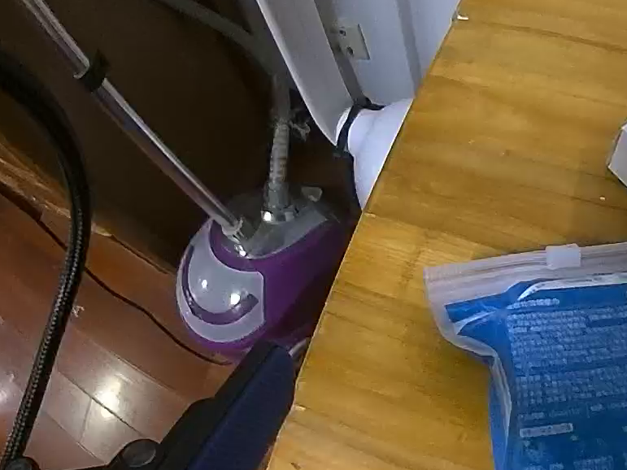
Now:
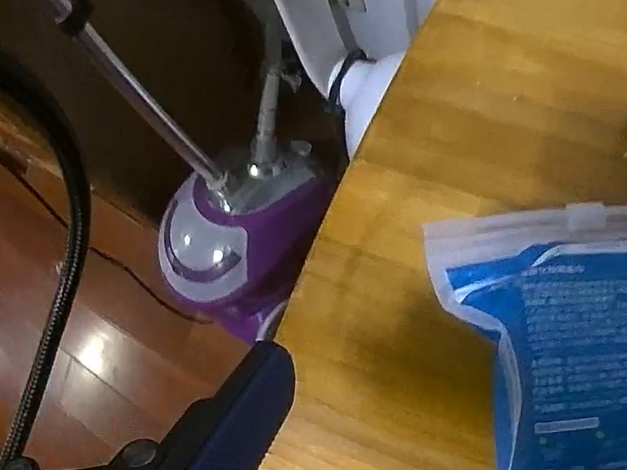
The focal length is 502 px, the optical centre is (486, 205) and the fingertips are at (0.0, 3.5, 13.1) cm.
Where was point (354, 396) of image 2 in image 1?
[371, 417]
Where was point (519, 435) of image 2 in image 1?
[509, 441]
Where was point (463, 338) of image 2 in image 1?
[462, 363]
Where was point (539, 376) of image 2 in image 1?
[522, 390]
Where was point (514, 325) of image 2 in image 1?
[503, 350]
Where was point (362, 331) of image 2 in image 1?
[376, 360]
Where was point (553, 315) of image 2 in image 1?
[533, 340]
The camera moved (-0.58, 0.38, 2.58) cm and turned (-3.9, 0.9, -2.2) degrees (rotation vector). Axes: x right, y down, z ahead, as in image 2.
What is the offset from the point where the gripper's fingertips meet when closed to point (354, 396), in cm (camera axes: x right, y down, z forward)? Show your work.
Same point in image 1: (371, 417)
Lens distortion: too large to triangulate
Depth by eye ≈ 13.7 cm
Right of the camera ≈ -3.9 cm
Down from the camera ≈ 5.6 cm
Offset = (right, down, depth) − fingertips = (-3.9, 5.6, 13.7) − (0.0, 3.5, 13.1) = (-3.9, 2.1, 0.6) cm
Between the fingers? no
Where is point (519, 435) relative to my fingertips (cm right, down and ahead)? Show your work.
Same point in image 1: (509, 441)
Lens distortion: too large to triangulate
Depth by eye ≈ 11.2 cm
Right of the camera ≈ 0.8 cm
Down from the camera ≈ 5.6 cm
Offset = (right, down, depth) − fingertips = (0.8, 5.6, 11.2) − (0.0, 3.5, 13.1) = (0.8, 2.1, -1.9) cm
Between the fingers? maybe
